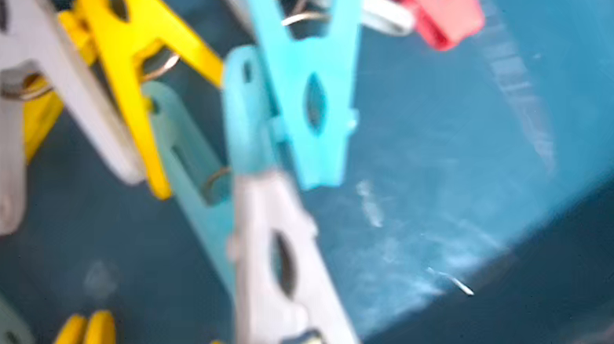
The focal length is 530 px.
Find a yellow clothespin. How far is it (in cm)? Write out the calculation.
Location: (132, 23)
Edge pixels: (105, 72), (196, 35)
Apparent size = √((196 - 105)² + (72 - 35)²) = 98 px
True size ≈ 2.1 cm
Distance = focal length · true size / apparent size = 530 · 2.1 / 98 = 11.4 cm
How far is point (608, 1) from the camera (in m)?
0.13
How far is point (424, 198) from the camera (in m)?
0.13
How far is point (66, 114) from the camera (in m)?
0.12
